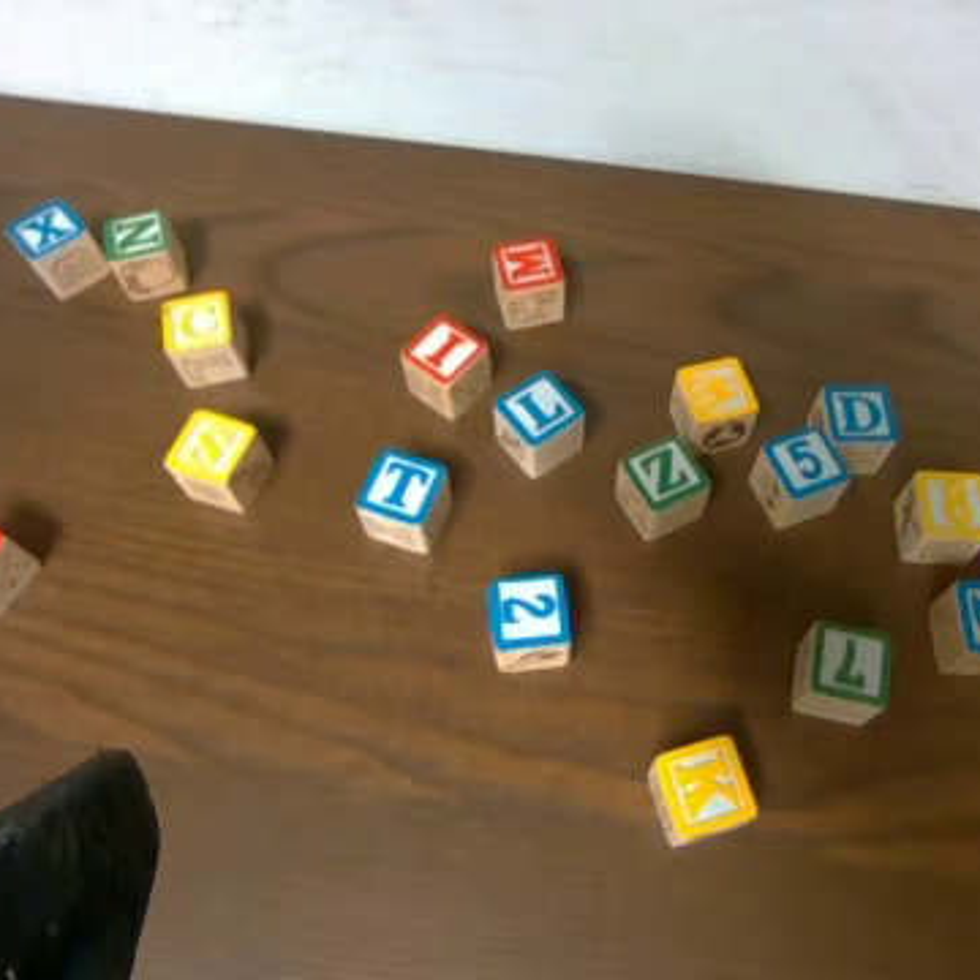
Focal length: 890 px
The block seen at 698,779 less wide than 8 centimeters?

Yes.

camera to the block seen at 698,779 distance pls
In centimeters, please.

Roughly 32 centimeters.

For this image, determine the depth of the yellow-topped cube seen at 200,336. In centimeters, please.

Roughly 40 centimeters.

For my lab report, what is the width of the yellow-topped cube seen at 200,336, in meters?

Roughly 0.04 meters.

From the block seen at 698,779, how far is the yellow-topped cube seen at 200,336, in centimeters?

Roughly 29 centimeters.

